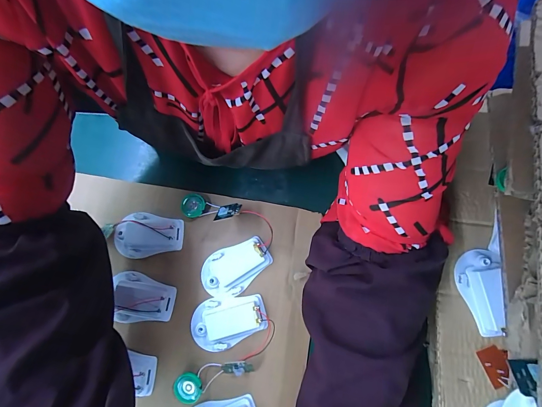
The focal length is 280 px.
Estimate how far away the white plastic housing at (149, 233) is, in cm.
33.0
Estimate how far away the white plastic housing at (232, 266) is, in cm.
32.0
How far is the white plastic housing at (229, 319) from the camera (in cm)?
30.4
